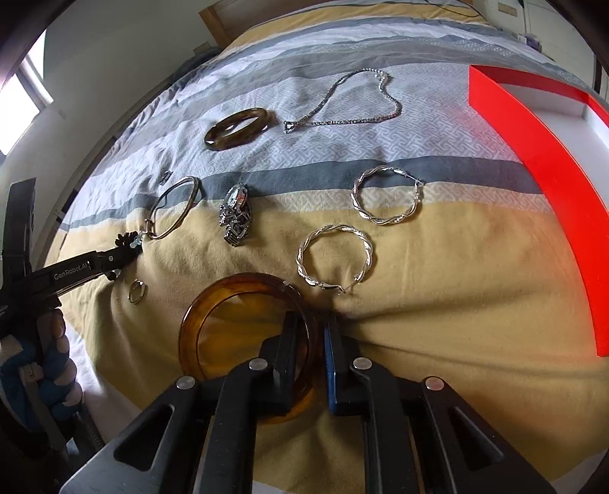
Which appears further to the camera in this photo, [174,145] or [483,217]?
[174,145]

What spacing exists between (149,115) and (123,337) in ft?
3.093

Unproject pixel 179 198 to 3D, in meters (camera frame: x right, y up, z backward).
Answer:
(-0.119, 0.055, -0.184)

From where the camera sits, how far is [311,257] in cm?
11.6

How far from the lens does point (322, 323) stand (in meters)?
0.100

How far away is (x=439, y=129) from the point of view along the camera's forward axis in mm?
127

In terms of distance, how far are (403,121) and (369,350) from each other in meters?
0.156

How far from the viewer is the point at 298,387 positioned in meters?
0.084

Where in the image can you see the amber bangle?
(244, 289)

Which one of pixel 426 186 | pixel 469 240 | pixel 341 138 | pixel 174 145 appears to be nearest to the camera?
pixel 469 240

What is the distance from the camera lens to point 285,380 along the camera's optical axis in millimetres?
69

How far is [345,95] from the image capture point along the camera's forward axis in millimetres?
183

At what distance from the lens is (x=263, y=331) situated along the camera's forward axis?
0.108m

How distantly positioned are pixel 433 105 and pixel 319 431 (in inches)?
8.89

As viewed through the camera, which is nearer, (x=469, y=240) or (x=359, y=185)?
(x=469, y=240)

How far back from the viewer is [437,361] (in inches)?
2.95

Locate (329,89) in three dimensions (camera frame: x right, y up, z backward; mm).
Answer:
(20, 181, -201)

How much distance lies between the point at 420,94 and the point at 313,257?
0.177m
